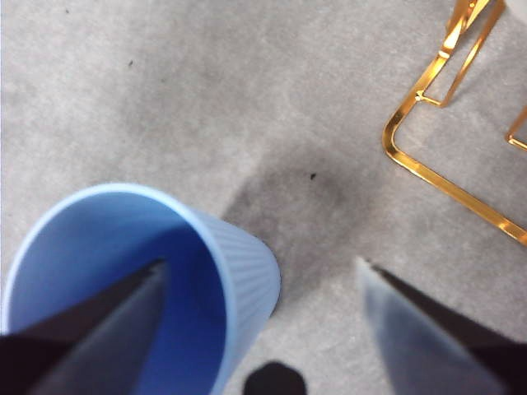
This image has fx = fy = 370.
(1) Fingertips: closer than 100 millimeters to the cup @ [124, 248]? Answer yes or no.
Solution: yes
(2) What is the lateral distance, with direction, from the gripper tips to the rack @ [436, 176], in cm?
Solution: 8.4 centimeters to the right
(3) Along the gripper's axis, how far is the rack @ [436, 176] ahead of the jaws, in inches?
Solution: 2.5 inches
